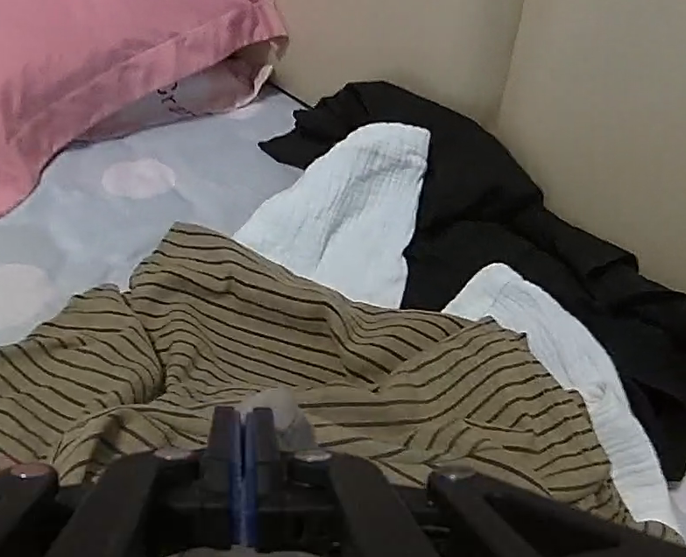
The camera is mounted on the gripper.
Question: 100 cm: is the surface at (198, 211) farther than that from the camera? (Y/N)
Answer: N

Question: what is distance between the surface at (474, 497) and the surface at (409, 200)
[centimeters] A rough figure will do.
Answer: 49 cm

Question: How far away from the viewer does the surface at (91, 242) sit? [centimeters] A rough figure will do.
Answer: 53 cm

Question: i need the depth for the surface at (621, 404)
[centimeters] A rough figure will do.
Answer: 39 cm

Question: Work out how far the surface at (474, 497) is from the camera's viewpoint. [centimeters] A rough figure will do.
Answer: 8 cm

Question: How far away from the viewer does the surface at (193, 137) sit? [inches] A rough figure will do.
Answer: 26 in

